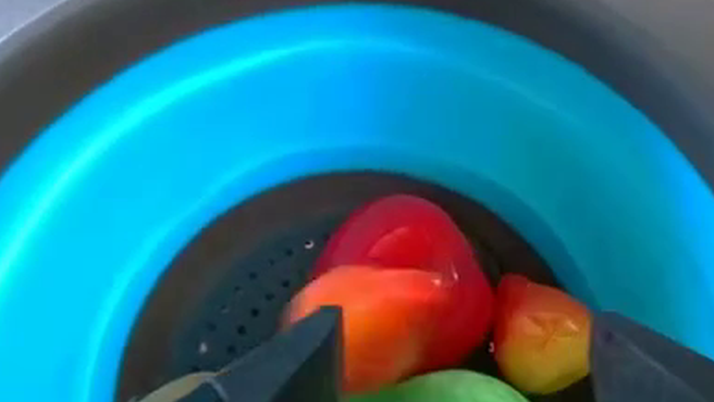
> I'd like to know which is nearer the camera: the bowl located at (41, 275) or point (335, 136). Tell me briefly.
That would be the bowl located at (41, 275).
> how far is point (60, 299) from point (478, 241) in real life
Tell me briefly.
About 11.4 centimetres apart.
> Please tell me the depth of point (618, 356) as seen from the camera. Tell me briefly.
8.6 centimetres, roughly.
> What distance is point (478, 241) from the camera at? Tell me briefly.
The camera is 18.4 centimetres from point (478, 241).
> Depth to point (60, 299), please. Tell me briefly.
Roughly 14.1 centimetres.
